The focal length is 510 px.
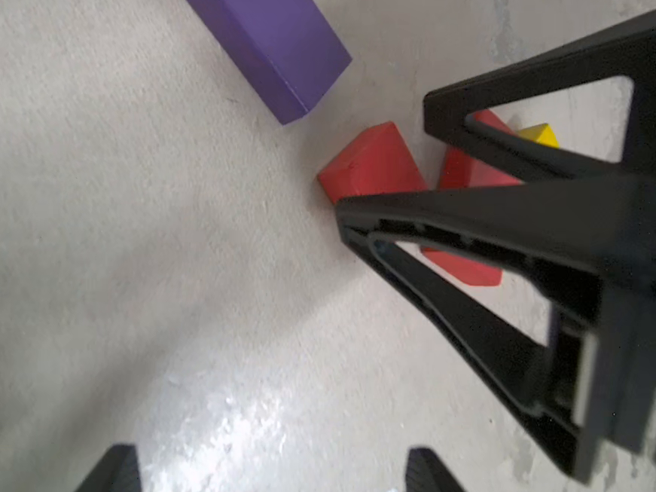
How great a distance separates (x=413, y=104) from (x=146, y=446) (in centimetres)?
14.8

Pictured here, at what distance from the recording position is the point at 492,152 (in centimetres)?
18.2

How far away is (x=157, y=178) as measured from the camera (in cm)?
13.5

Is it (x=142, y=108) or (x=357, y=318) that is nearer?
(x=142, y=108)

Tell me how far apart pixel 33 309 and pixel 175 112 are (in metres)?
0.061

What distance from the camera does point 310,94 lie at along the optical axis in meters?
0.151

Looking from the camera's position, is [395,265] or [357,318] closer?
[395,265]

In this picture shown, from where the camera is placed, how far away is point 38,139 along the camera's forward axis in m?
0.117

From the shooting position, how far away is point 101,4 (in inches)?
5.02

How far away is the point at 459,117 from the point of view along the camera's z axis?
0.591 ft

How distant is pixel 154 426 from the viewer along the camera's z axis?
0.132 m

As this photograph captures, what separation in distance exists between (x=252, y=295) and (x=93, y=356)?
4.7cm

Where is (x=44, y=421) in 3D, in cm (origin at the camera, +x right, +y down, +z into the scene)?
(-6.6, 3.7, 11.6)

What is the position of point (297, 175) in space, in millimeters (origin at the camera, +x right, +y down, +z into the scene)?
(-11, -22, 165)

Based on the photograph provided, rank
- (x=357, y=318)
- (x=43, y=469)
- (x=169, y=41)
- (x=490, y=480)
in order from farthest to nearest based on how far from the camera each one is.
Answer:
(x=490, y=480), (x=357, y=318), (x=169, y=41), (x=43, y=469)

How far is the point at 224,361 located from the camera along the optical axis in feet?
0.476

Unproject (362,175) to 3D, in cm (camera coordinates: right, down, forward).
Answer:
(1.0, -2.2, 16.3)

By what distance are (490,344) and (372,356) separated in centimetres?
4.7

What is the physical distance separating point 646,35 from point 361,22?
9.1 centimetres

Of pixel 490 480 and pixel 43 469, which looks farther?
pixel 490 480

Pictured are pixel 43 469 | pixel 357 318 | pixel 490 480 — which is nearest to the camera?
pixel 43 469

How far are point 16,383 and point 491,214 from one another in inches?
4.46

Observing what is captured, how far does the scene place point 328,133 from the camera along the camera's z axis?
0.174 metres
